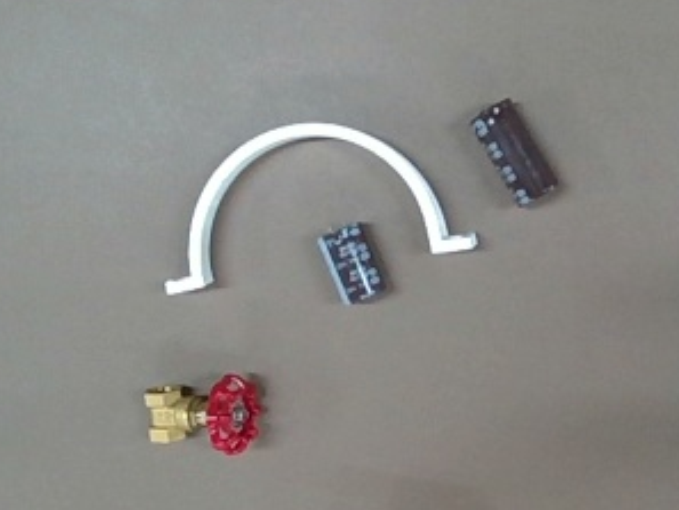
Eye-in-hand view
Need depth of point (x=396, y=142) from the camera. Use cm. Approximately 57.2 centimeters.
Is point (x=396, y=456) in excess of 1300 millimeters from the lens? no
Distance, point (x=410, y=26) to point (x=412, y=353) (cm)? It comes to 20.7 centimeters.
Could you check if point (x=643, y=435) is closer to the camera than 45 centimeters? no
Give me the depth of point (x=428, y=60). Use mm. It's 564 millimeters away.
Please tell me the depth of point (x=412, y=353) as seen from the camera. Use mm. 583 millimeters.
